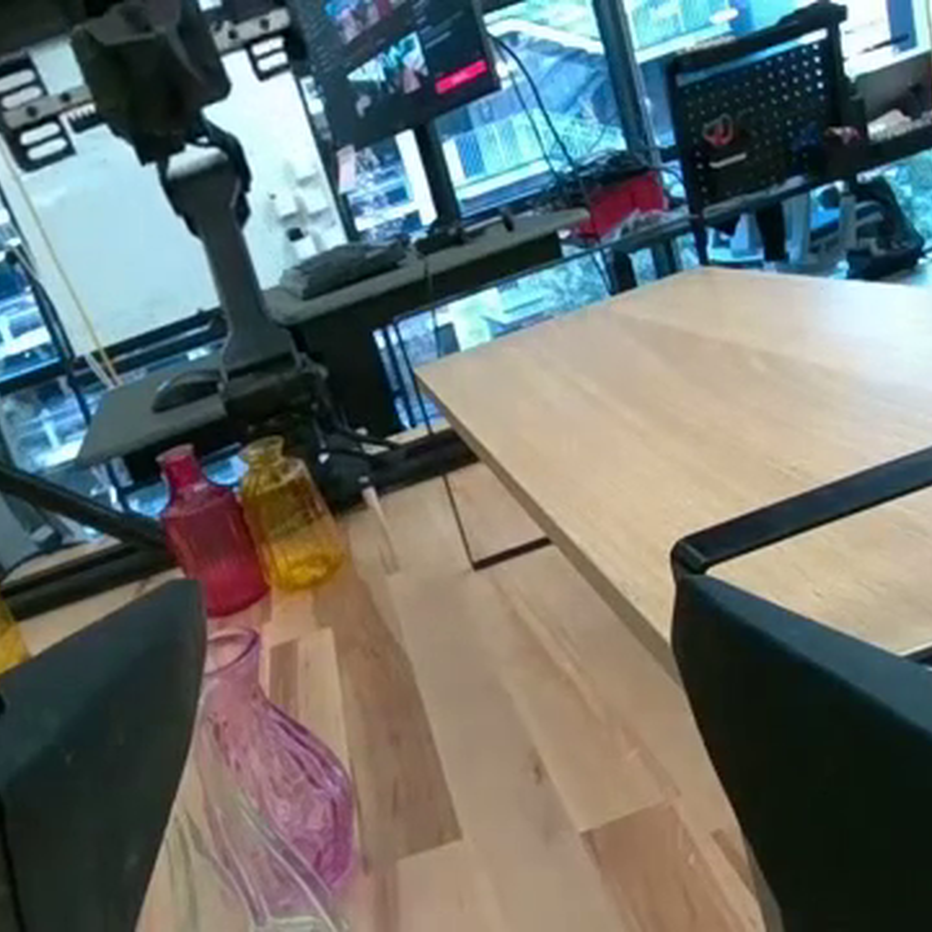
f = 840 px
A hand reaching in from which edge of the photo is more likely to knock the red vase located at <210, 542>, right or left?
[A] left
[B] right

[A]

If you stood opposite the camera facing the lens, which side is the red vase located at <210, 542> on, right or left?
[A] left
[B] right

[B]

